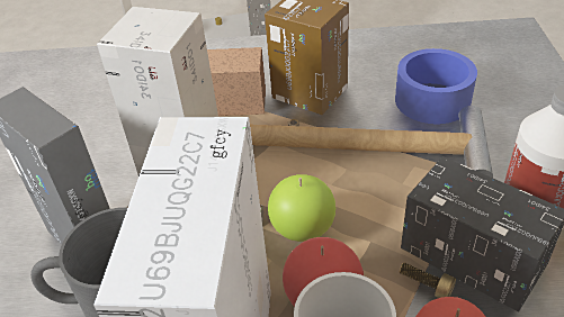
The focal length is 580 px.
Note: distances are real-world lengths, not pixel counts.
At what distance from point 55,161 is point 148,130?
0.392 feet

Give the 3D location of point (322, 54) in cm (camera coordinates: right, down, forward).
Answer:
(4.7, -12.2, 68.7)

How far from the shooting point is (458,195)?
527mm

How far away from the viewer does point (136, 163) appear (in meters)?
0.622

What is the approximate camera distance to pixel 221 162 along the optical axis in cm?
37.4

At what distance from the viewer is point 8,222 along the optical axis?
2.104 ft

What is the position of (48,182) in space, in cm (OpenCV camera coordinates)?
(-20.0, 2.1, 49.7)

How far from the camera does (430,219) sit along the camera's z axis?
0.528 meters

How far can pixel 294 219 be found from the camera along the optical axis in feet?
1.824

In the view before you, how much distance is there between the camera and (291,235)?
56.8 cm

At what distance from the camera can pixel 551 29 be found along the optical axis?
2.448 m

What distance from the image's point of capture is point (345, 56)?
74.5 cm

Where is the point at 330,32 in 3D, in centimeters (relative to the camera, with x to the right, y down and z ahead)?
(5.6, -14.8, 68.5)

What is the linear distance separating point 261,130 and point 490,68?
33.9 centimetres
